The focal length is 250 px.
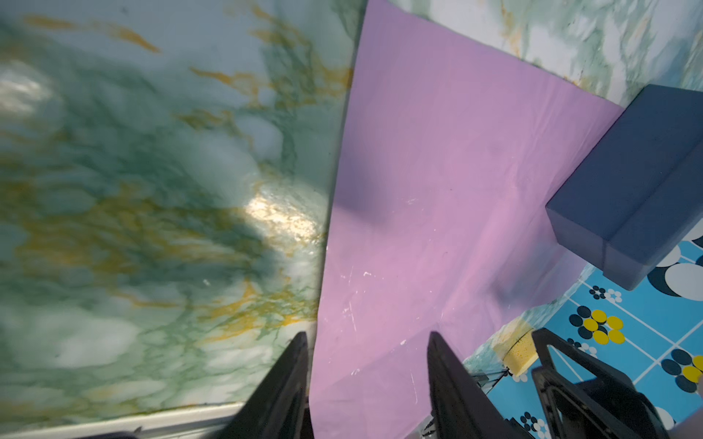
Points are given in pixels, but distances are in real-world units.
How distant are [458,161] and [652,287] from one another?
0.817 m

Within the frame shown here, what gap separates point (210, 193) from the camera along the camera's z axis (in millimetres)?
77

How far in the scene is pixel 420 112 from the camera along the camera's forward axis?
10.2 centimetres

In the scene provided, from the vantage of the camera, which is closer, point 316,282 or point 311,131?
point 311,131

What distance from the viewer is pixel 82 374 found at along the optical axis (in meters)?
0.084

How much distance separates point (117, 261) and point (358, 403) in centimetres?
16.8

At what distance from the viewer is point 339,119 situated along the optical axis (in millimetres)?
86

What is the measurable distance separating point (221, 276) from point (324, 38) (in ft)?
0.279

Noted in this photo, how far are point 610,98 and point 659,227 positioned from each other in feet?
0.315

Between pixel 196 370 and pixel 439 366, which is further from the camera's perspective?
pixel 196 370

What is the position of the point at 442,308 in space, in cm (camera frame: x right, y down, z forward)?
(6.6, 8.5, 21.4)

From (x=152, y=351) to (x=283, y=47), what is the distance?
0.112 m

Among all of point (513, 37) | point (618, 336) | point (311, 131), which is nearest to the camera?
point (311, 131)

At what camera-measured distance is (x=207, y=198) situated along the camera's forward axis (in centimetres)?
7.7

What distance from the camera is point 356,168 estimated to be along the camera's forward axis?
0.100m

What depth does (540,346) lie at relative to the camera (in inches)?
9.35

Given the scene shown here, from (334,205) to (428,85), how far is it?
2.29 inches

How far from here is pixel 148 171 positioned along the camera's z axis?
6.6 cm

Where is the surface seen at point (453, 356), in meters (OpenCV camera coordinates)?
(0.027, 0.046, 0.078)

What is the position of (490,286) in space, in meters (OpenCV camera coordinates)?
(0.127, 0.080, 0.254)

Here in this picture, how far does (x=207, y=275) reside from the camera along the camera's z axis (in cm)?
9.0

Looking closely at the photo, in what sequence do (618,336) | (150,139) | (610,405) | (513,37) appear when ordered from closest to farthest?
(150,139), (513,37), (610,405), (618,336)

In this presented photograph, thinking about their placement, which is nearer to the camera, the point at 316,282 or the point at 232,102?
the point at 232,102
